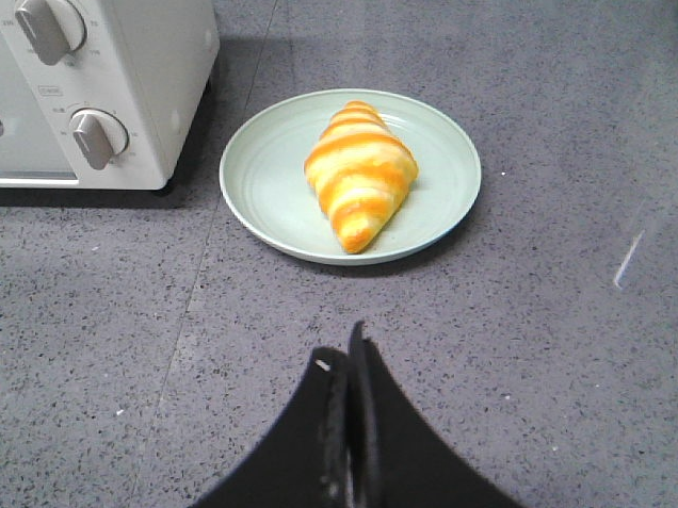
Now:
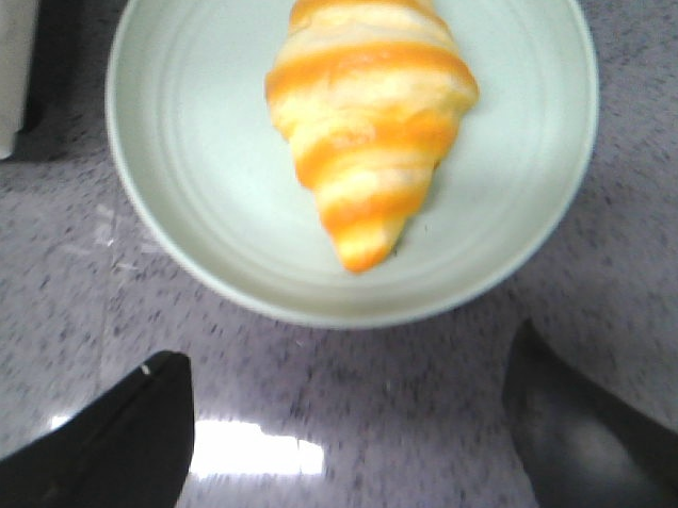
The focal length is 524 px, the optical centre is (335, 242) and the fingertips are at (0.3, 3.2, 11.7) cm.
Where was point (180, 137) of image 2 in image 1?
[252, 197]
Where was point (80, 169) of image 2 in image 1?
[191, 212]
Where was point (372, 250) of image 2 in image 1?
[360, 230]
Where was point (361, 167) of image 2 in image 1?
[355, 187]
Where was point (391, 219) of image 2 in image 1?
[370, 214]
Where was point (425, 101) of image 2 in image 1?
[388, 158]
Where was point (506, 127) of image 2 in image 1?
[437, 194]
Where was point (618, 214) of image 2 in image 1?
[506, 236]
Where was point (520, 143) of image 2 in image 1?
[445, 201]
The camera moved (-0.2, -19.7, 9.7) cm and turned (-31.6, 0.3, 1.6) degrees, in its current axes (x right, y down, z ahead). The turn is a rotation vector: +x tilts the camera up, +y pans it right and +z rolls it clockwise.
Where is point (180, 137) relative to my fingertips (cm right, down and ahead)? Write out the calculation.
In image 1: (252, 197)
Lens distortion: small
With the camera's turn undone = (252, 197) rotated by (31.6, -0.3, -1.6) degrees = (223, -143)
Disparity in y = -143 - 137 = -280 px
Pixels from centre = -143 - 242 = -385 px
Depth = (focal length · move down - pixels from centre · move ahead) / disparity = (524 · (-19.7) - (-385) · 9.7) / (-280) = (-10322.8 - (-3734.5)) / (-280) = -6588.3 / (-280) = 23.5 cm
Right of the camera = (x - centre x) · depth / focal length = (180 - 335) · 23.5 / 524 = -7.0 cm
Down from the camera = (y - centre y) · depth / focal length = (137 - 242) · 23.5 / 524 = -4.7 cm
Offset = (right, down, depth) - fingertips = (-7.0, -4.7, 23.5) - (0.3, 3.2, 11.7) = (-7.3, -7.9, 11.8) cm
Is that point where the fingertips would close? no
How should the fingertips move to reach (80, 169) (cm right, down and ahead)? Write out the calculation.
In image 1: (191, 212)
Lens distortion: small
With the camera's turn undone = (191, 212) rotated by (31.6, -0.3, -1.6) degrees = (151, -118)
Disparity in y = -118 - 169 = -287 px
Pixels from centre = -118 - 242 = -360 px
Depth = (focal length · move down - pixels from centre · move ahead) / disparity = (524 · (-19.7) - (-360) · 9.7) / (-287) = (-10322.8 - (-3492)) / (-287) = -6830.8 / (-287) = 23.8 cm
Right of the camera ≈ -11.4 cm
Down from the camera ≈ -3.2 cm
Offset = (right, down, depth) - fingertips = (-11.4, -3.2, 23.8) - (0.3, 3.2, 11.7) = (-11.7, -6.4, 12.1) cm
Is that point where the fingertips would close? no
